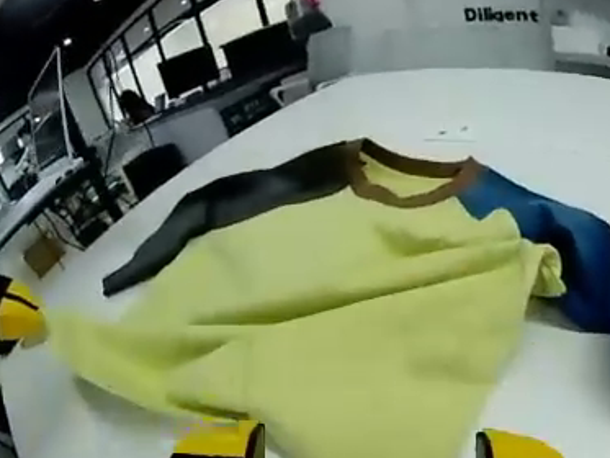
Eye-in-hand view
What's the distance to pixel (121, 87) from the camera position in millimeters? Reply in plain English.
=> About 5029 mm from the camera.
Next, the distance between pixel (535, 103) and pixel (89, 370). In millimeters, please. Reply in plain English.
=> Around 697 mm, point to point.
Say how far pixel (337, 326) is from pixel (185, 143). In millimeters, please. Reply in plain English.
=> My estimate is 2391 mm.
which one is more distant pixel (185, 143) or pixel (89, 370)
Reply in plain English.
=> My answer is pixel (185, 143).
is pixel (530, 182) closer than 140 mm to the camera
=> No
How far back from pixel (535, 103) is pixel (347, 10) along the optical axis in millimeters? Reply in plain English.
=> Close to 1713 mm.
